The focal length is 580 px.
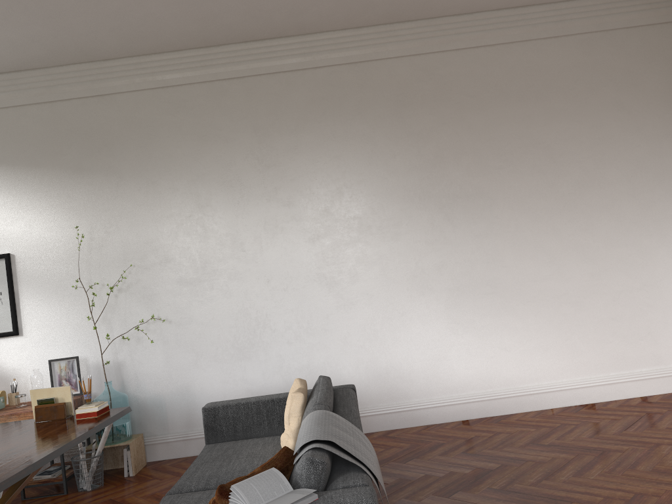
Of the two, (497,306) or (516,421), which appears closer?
(516,421)

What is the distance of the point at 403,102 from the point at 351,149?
71 centimetres

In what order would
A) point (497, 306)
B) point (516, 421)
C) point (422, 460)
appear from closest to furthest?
1. point (422, 460)
2. point (516, 421)
3. point (497, 306)

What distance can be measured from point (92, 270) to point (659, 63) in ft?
19.7

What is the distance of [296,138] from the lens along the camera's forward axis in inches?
229

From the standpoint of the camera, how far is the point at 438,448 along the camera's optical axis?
16.0 ft

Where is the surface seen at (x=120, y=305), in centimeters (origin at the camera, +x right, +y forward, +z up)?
(-213, 575, -40)

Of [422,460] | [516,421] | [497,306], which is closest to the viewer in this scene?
[422,460]

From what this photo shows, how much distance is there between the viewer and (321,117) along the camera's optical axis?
5814 millimetres

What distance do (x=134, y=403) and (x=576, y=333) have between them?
4410 millimetres

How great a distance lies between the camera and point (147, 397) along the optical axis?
5.72 m

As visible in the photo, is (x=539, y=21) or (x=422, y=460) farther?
(x=539, y=21)

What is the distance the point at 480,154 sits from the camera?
5803mm

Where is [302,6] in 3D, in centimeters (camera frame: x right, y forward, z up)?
(-30, 523, 232)

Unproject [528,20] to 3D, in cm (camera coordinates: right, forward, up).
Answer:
(193, 582, 244)

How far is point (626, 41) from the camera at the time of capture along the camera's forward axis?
5842 mm

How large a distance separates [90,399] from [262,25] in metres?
3.65

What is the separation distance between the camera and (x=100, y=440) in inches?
208

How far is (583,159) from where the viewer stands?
19.0 ft

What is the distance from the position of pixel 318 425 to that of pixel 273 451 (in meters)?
1.31

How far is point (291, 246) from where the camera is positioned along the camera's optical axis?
5.77m

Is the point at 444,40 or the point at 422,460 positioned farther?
the point at 444,40

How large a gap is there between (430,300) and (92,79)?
13.2 feet
